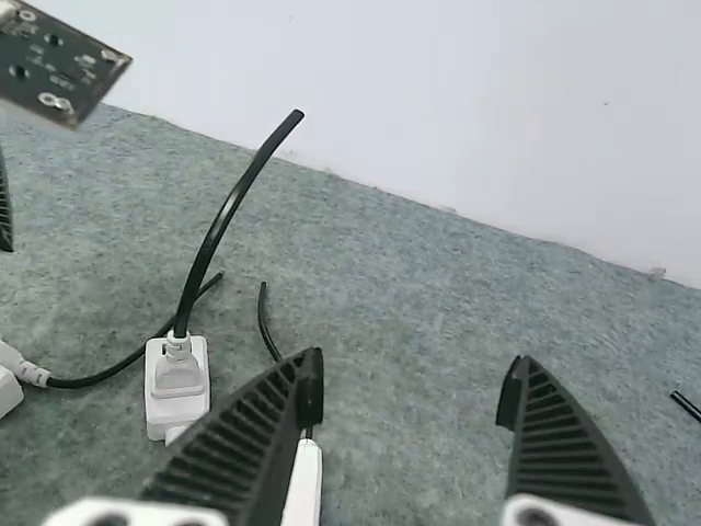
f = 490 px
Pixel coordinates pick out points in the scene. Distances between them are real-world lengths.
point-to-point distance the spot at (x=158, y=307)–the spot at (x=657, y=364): 345 mm
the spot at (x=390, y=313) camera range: 342 mm
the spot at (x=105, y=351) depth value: 271 mm
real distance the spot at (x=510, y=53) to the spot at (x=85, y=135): 380 mm
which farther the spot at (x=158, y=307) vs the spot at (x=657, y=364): the spot at (x=657, y=364)
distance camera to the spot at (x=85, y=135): 456 mm
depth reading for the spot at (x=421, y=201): 485 mm
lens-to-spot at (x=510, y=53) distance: 392 mm
